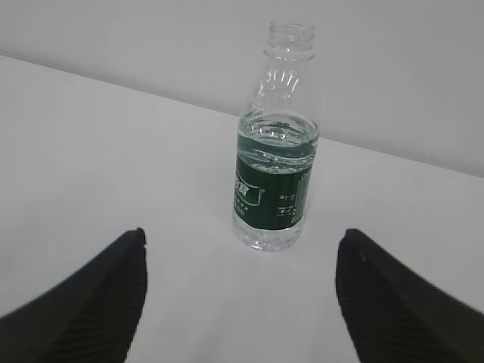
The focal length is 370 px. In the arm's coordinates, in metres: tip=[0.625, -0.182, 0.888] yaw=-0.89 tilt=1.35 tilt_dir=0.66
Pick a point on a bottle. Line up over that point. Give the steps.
Bottle: pixel (277, 150)
Where the gripper would land: below the image
Gap right in the image ~ 0.032 m
Gap up in the image ~ 0.130 m
Image right, in the arm's axes = (cos(yaw), sin(yaw)) = (cos(-0.89), sin(-0.89)) = (0.629, -0.777)
Image up, in the arm's axes = (-sin(yaw), cos(yaw)) = (0.777, 0.629)
Move = gap right * image right + gap up * image up = 0.032 * (0.629, -0.777) + 0.130 * (0.777, 0.629) = (0.121, 0.057) m
New position = tip + move = (0.625, -0.182) + (0.121, 0.057) = (0.746, -0.125) m
Length of the move = sqrt(0.121**2 + 0.057**2) = 0.134 m
Lined up before the move (within 0.02 m)? 0.134 >= 0.02, so no
